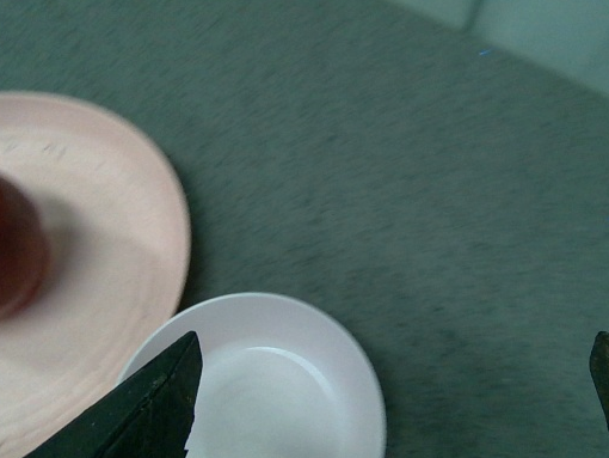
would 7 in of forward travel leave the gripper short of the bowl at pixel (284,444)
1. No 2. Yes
1
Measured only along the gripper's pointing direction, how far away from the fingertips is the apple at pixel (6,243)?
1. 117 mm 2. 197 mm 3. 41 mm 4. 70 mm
1
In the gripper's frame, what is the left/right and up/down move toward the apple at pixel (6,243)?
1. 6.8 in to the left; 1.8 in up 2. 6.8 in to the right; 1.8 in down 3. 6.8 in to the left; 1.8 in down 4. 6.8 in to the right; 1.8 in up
3
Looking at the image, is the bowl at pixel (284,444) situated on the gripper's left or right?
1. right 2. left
2
